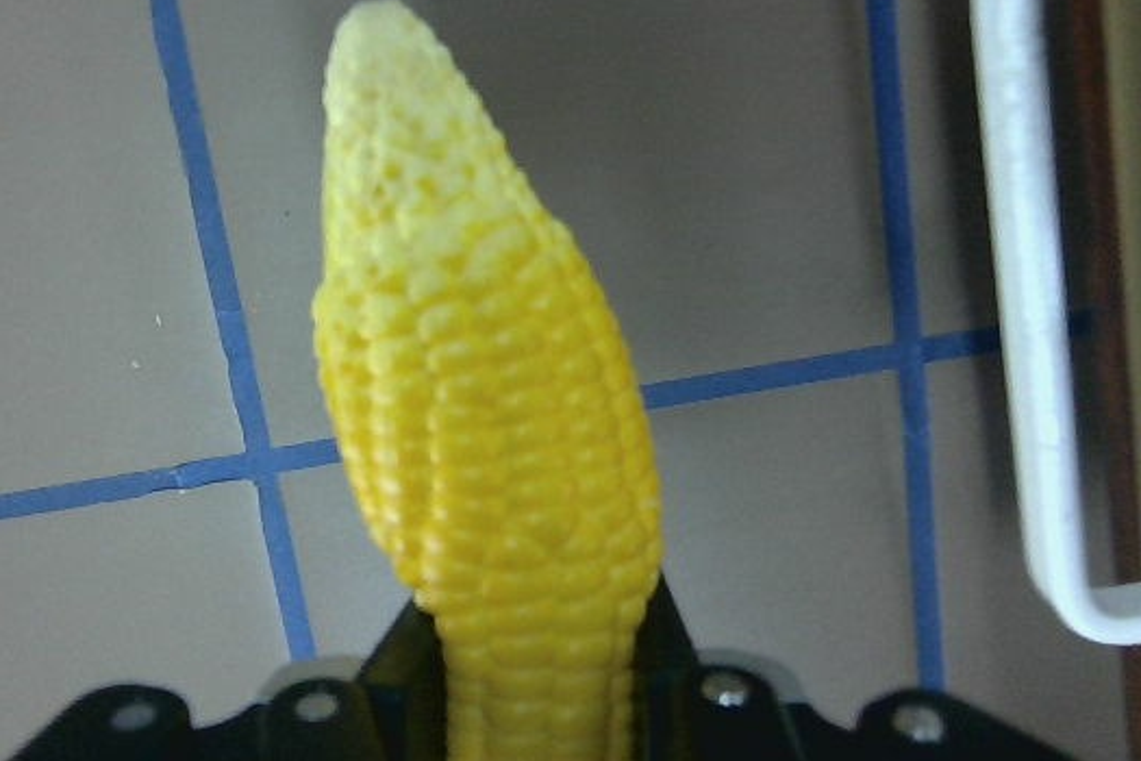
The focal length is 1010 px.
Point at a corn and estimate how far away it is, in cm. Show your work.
Pixel: (474, 364)
Edges: (334, 430), (624, 344)
Size in the image = sqrt((624 - 334)^2 + (430 - 344)^2) = 302 px
Physical size: about 4.2 cm
Distance = focal length * physical size / size in the image = 1010 * 4.2 / 302 = 14.0 cm
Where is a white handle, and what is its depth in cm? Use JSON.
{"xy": [1009, 53], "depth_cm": 20.6}
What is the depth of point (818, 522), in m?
0.388
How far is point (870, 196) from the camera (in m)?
0.361
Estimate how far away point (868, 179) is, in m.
0.360
